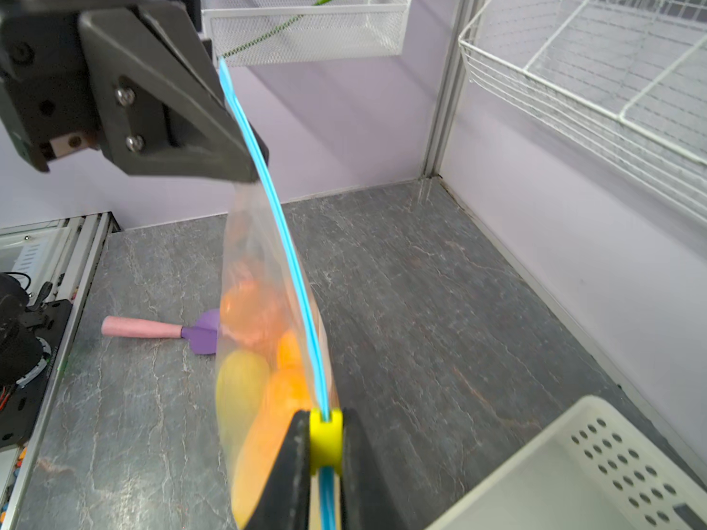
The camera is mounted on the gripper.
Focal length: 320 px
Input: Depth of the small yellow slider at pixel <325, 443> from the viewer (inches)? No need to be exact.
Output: Around 3 in
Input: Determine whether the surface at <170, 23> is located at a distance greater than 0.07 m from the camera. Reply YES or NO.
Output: YES
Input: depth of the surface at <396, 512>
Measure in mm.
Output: Around 68 mm
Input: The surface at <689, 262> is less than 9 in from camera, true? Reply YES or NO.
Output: NO
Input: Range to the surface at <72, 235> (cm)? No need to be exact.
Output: Around 57 cm
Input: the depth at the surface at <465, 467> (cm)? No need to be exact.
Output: Around 38 cm
